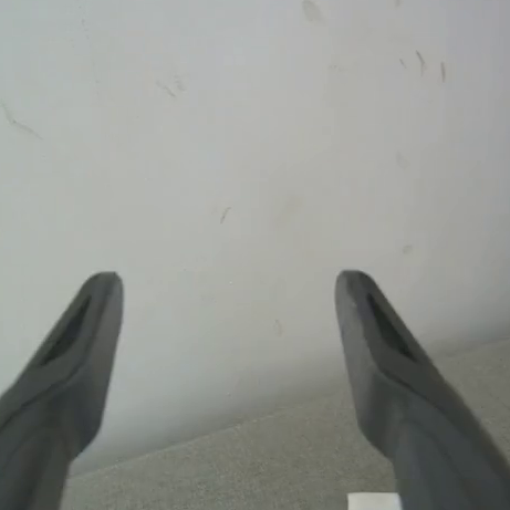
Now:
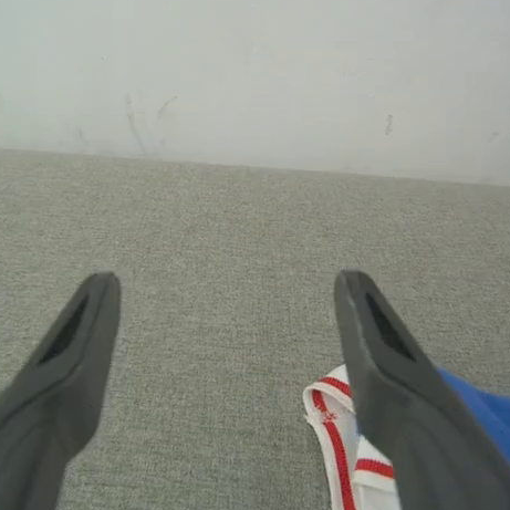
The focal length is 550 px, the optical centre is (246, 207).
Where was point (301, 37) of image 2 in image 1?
[162, 272]
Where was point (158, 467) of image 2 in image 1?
out of view
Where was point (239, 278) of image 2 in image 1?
out of view
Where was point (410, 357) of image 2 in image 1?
on the gripper
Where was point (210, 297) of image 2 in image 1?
out of view
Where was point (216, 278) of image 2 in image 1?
out of view
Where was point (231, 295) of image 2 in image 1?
out of view
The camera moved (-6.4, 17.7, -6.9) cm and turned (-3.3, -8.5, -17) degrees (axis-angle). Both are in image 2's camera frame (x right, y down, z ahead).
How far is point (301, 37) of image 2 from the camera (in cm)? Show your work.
In image 1: (162, 272)
Lens distortion: small
Corrected for the turn = (162, 272) rotated by (3.3, 8.5, 17) degrees = (233, 225)
Parallax in y = 225 - 37 = 188 px
Pixels from centre = 225 - 207 = 18 px
Depth = (focal length * move down - pixels from centre * move ahead) / parallax = (550 * 17.7 - 18 * (-6.9)) / 188 = (9735 - (-124.2)) / 188 = 9859.2 / 188 = 52.4 cm
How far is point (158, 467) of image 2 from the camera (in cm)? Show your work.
In image 1: out of view, so can't triangulate
Depth by eye ≈ 20.7 cm
